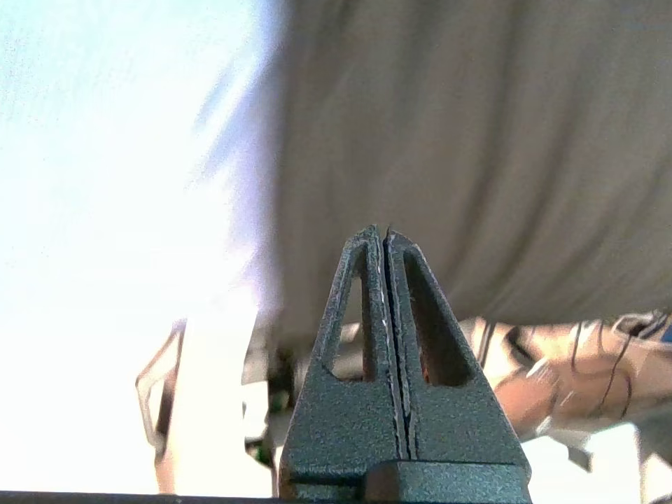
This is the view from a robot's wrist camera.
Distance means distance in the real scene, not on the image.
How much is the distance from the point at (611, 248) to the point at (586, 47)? 13.2 cm
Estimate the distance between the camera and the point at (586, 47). 21.3 cm
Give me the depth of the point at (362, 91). 18.8 cm
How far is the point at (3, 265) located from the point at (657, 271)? 37.6 cm
